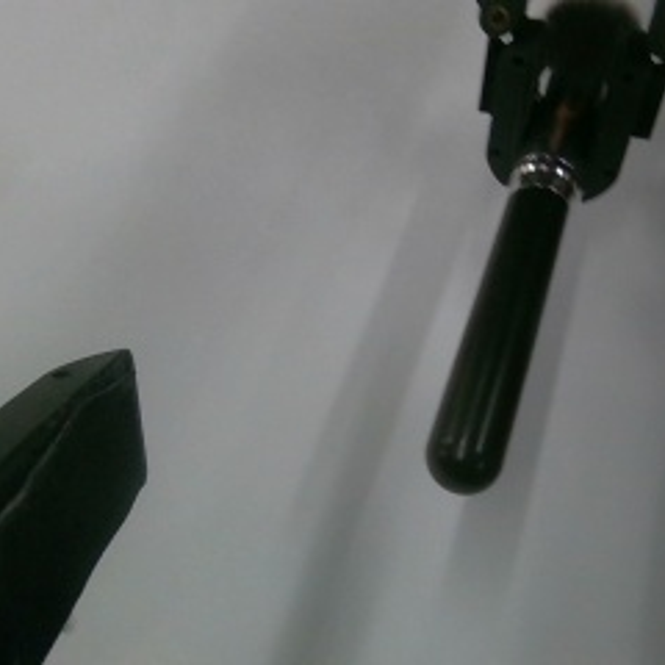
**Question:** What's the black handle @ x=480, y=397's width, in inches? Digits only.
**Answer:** 0.6

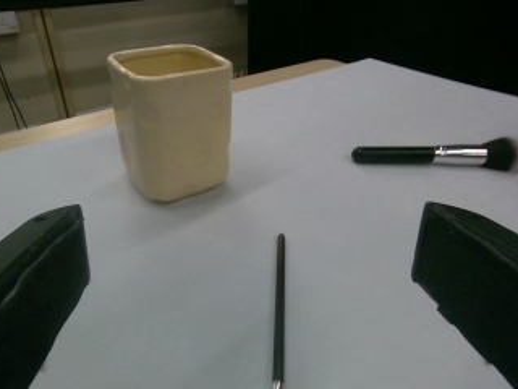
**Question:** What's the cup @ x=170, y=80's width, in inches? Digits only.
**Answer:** 3.6

